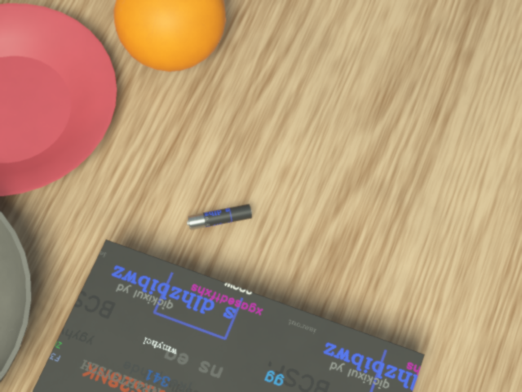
1. Can you tell me which is farther away, the point at (x=365, y=391) or the point at (x=11, y=122)? Reply in plain English.
Depth comparison of the point at (x=365, y=391) and the point at (x=11, y=122): the farther is the point at (x=11, y=122).
2. what is distance of the point at (x=257, y=369) to the camera
Reply in plain English.
From where the picture was taken, the point at (x=257, y=369) is about 732 mm away.
3. In this picture, how far from the camera is the battery at (x=219, y=216)? Reply in plain English.
From where the picture was taken, the battery at (x=219, y=216) is about 817 mm away.
